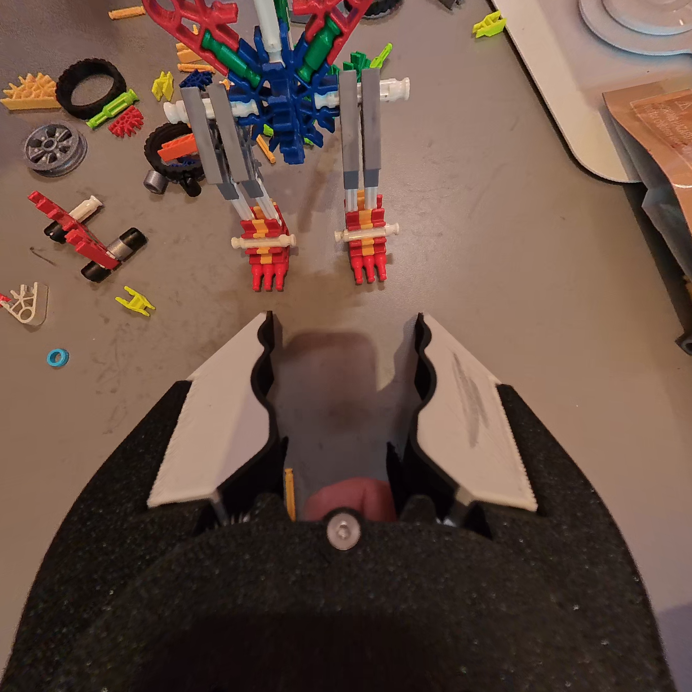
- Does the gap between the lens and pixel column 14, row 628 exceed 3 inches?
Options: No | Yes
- Yes
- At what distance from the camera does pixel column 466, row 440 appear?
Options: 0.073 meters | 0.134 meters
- 0.073 meters
